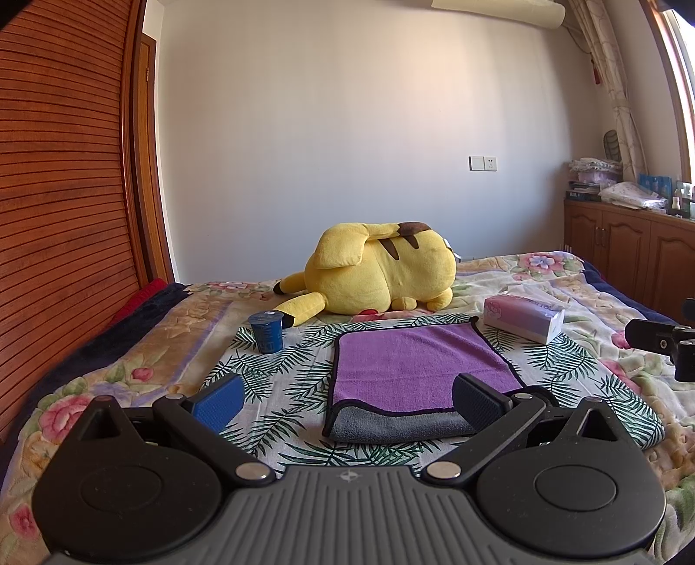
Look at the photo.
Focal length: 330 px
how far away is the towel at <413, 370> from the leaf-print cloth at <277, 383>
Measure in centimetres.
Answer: 21.6
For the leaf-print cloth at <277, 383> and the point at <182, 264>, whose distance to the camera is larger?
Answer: point at <182, 264>
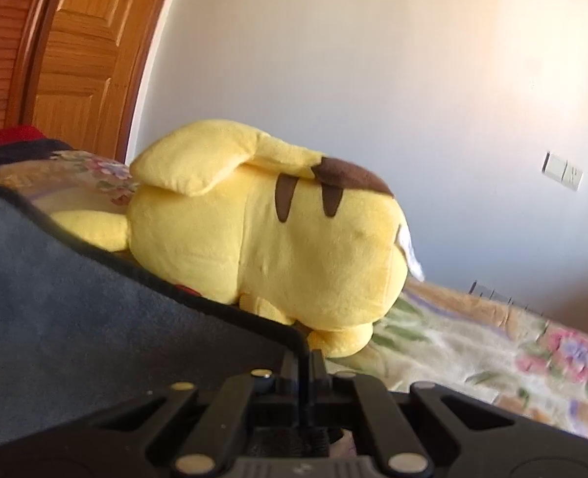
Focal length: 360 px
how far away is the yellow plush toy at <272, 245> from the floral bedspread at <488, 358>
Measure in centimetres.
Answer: 37.6
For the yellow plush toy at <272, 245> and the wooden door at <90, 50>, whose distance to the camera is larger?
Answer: wooden door
